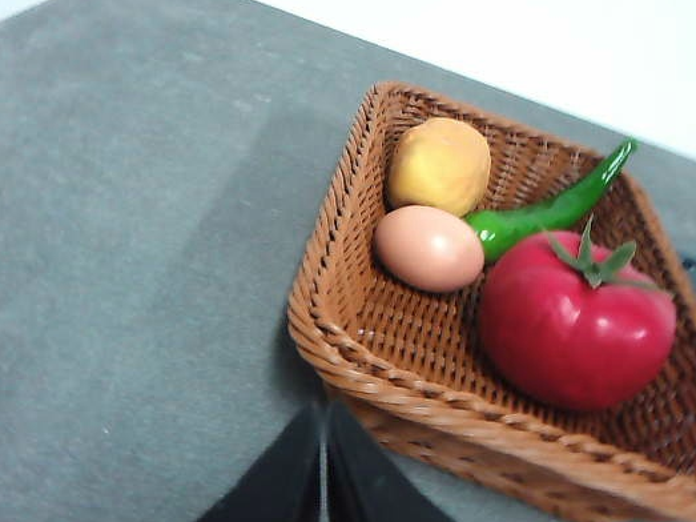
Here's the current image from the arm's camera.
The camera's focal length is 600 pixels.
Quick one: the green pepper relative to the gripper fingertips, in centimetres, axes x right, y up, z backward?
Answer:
(10.4, 5.6, -23.3)
